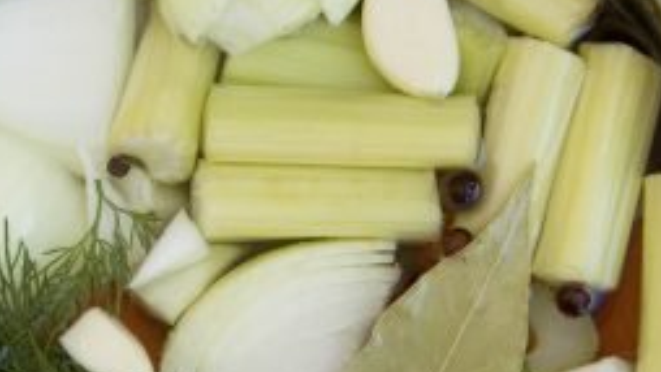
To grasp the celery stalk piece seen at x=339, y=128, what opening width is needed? About 1.3 cm
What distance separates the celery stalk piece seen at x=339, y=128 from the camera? About 41.3 cm
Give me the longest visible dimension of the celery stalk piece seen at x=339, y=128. About 4.8 cm
